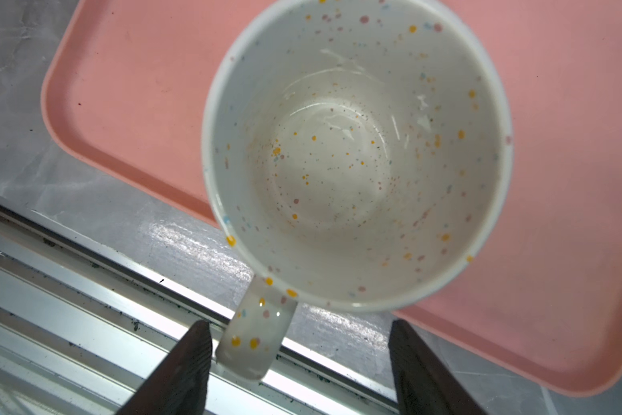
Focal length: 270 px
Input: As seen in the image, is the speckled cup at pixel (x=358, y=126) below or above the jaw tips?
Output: Above.
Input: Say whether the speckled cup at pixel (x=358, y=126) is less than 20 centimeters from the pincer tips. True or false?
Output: True.
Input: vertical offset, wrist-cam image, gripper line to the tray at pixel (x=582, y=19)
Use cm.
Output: Up 9.5 centimeters.
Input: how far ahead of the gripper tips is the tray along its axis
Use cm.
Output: Around 13.6 centimeters.
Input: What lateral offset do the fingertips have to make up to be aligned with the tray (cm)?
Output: Right 18.3 centimeters.
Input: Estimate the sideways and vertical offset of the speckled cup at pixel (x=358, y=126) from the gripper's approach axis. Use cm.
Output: Right 3.4 centimeters; up 4.2 centimeters.
